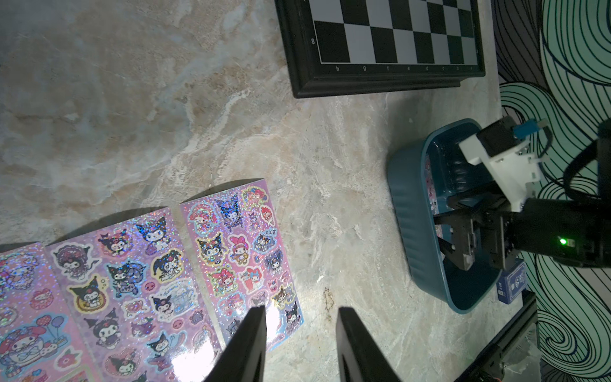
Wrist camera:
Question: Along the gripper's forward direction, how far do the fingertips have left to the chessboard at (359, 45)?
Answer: about 23.2 centimeters

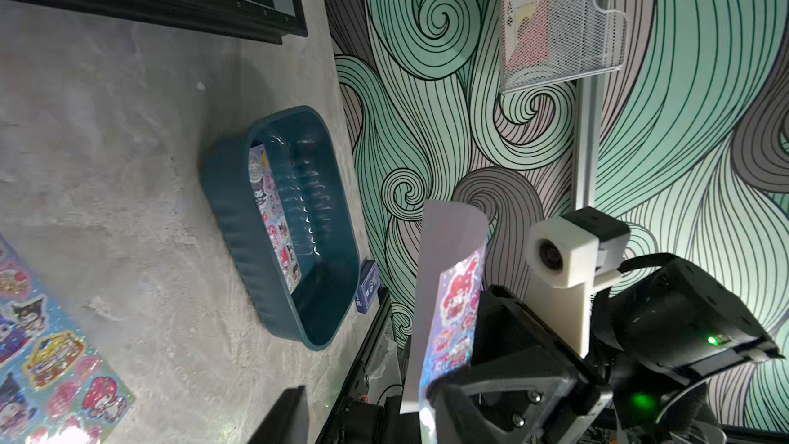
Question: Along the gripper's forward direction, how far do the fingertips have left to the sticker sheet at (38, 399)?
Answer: about 5.1 centimeters

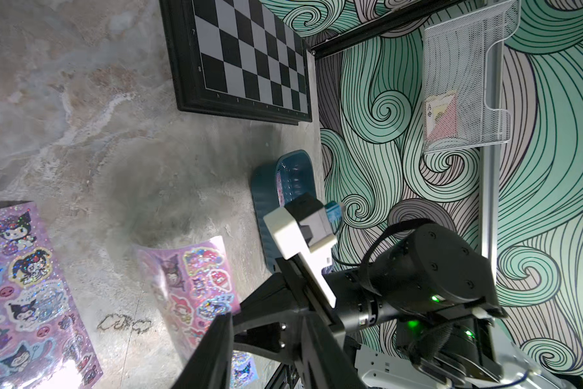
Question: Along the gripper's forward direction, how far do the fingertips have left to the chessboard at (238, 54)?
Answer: about 32.7 centimeters

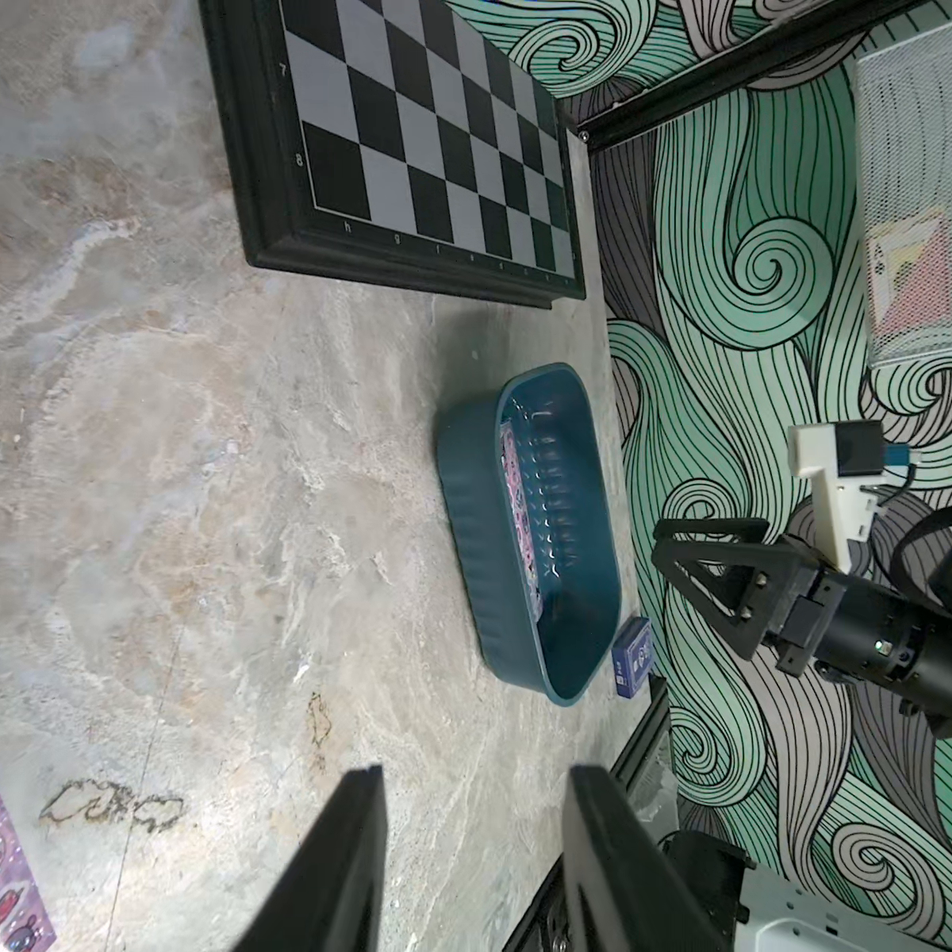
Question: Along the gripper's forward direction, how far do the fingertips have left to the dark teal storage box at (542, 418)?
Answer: about 40.8 centimeters

